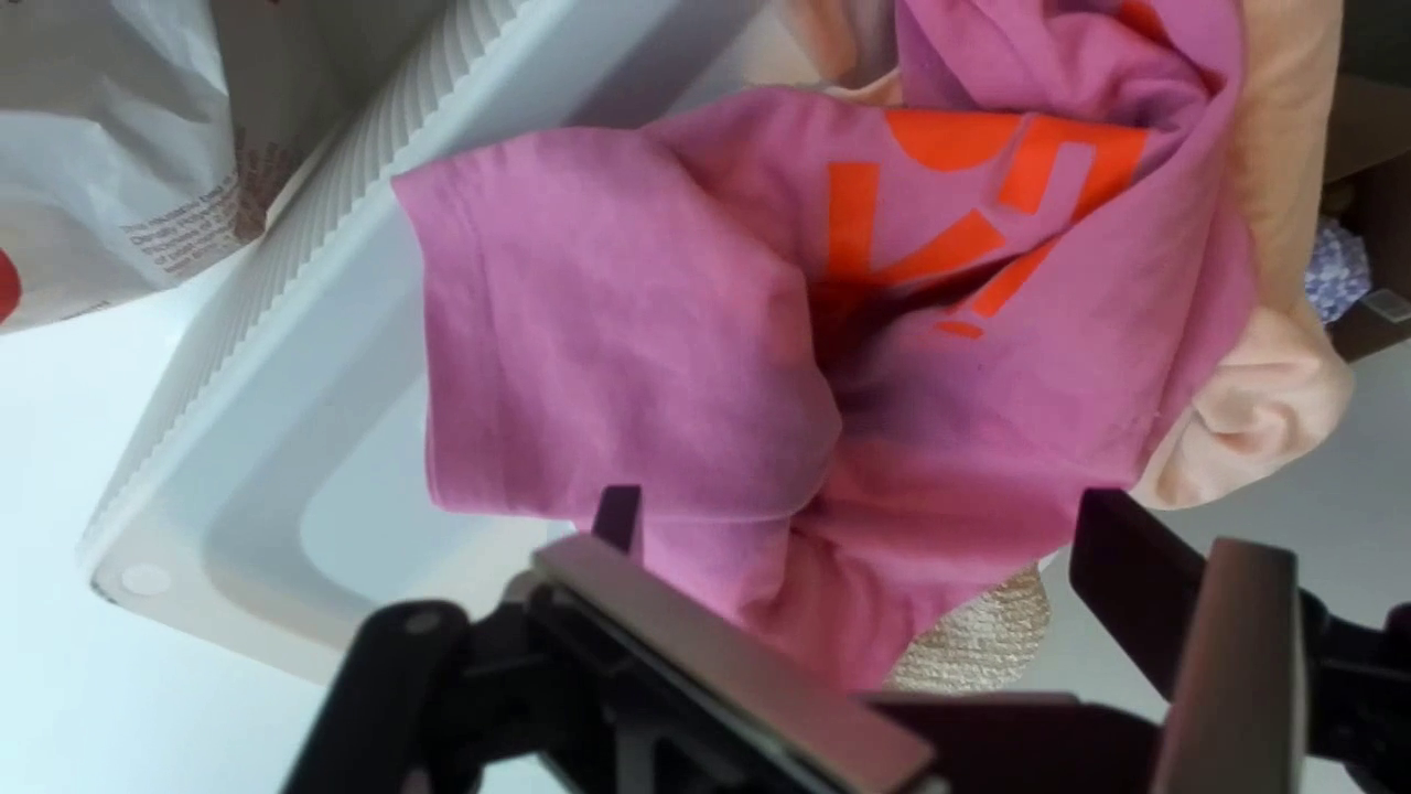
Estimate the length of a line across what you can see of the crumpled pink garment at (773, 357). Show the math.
True size ~ 20.0 cm
Edge pixels: (430, 398), (1251, 301)
Apparent size = sqrt((1251 - 430)**2 + (398 - 301)**2) = 827 px
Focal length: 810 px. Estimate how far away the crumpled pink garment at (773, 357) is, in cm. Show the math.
Depth = focal length * true size / apparent size = 810 * 20.0 / 827 = 19.6 cm
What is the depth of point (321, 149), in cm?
32.4
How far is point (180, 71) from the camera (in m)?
0.23
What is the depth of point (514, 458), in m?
0.19
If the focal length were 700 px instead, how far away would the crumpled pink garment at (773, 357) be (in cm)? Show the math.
Depth = focal length * true size / apparent size = 700 * 20.0 / 827 = 16.9 cm
